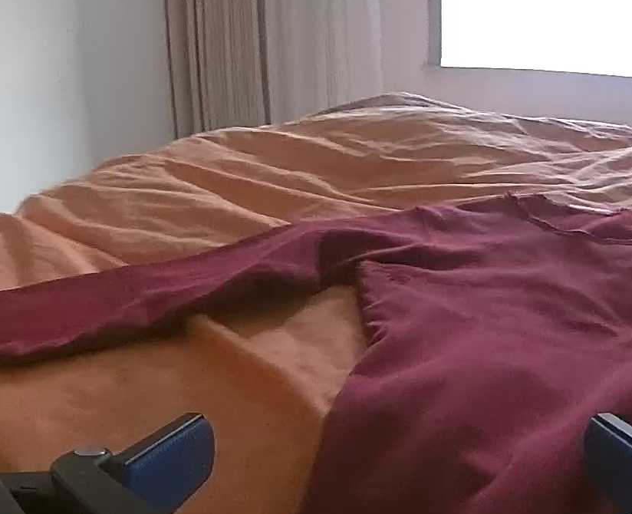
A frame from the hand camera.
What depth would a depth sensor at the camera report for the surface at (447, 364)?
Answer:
0.9 ft
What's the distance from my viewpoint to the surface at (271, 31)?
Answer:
9.0 ft
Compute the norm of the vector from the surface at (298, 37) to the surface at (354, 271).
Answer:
8.4 ft
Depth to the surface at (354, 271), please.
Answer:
1.4 ft
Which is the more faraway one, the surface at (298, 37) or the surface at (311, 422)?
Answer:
the surface at (298, 37)
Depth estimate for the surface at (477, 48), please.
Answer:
10.0 ft
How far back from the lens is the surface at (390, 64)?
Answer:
9.1 ft
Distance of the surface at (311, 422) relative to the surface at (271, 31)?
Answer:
9.1 ft
